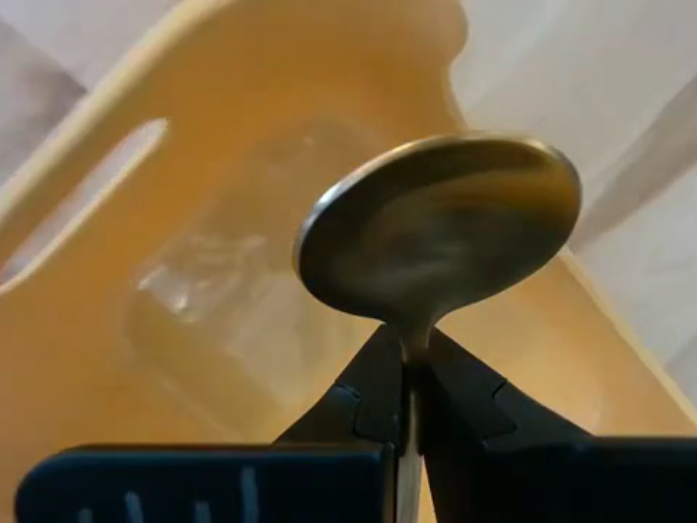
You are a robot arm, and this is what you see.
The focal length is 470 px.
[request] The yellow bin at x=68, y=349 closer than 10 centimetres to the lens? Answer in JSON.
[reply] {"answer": false}
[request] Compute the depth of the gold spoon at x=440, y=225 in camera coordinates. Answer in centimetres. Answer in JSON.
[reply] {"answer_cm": 8.0}
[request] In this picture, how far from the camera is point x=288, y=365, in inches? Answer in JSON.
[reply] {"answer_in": 6.6}
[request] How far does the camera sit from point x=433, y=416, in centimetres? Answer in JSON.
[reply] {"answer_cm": 7.9}
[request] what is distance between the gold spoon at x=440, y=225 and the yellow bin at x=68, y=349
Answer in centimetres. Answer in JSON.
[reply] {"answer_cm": 14.2}
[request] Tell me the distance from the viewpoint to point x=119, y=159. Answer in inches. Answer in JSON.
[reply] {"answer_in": 5.7}
